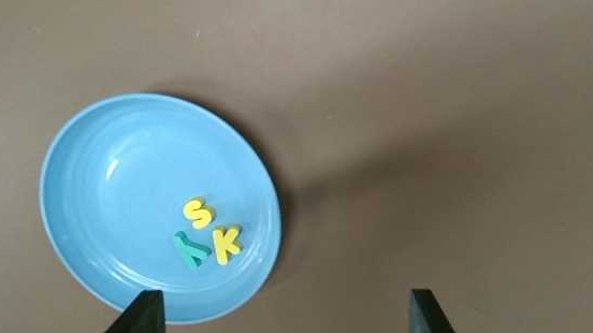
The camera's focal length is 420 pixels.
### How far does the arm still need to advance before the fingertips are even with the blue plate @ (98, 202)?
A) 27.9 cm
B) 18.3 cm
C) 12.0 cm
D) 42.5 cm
B

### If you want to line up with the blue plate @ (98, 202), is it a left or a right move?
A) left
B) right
A

